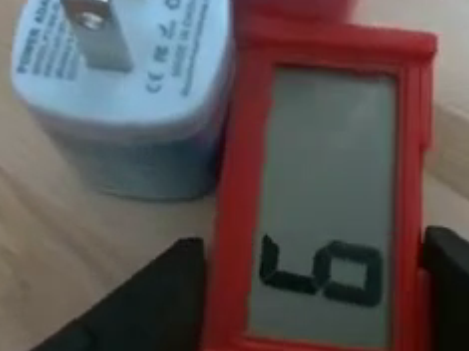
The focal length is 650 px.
### To tow the grey display toward the nearer side edge of the picture, do you pull it right?
A. yes B. no
A.

### If the image is cropped to the columns between its right edge and the grey display's center, is the white adapter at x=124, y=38's center inside the crop?
A. yes B. no
B.

### To tow the white adapter toward the nearer side edge of the picture, do you pull it left?
A. no B. yes
B.

### If the screen darkens row by row starting at the top, which of the white adapter or the grey display goes dark first?
A. the grey display B. the white adapter
B.

